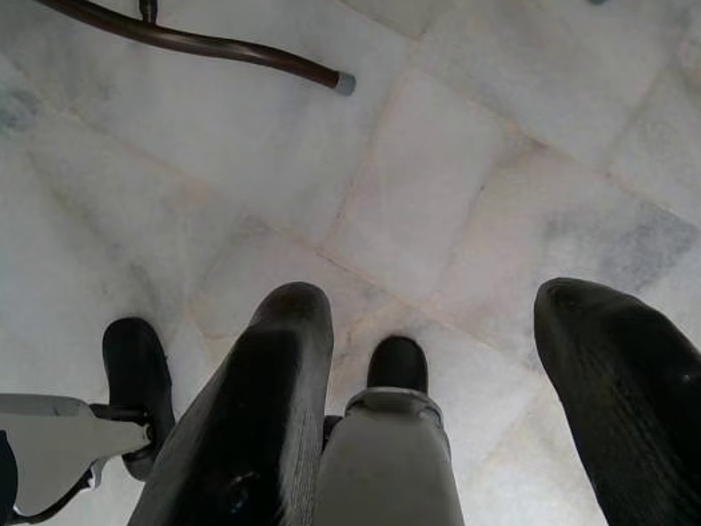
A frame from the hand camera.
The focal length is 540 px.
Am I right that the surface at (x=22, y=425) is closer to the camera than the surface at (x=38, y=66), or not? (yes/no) yes
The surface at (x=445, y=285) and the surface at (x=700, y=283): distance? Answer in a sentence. The straight-line distance between the surface at (x=445, y=285) and the surface at (x=700, y=283) is 12.1 inches.
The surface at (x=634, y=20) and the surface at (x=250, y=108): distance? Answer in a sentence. The surface at (x=250, y=108) lies at a distance from the surface at (x=634, y=20) of about 19.5 inches.
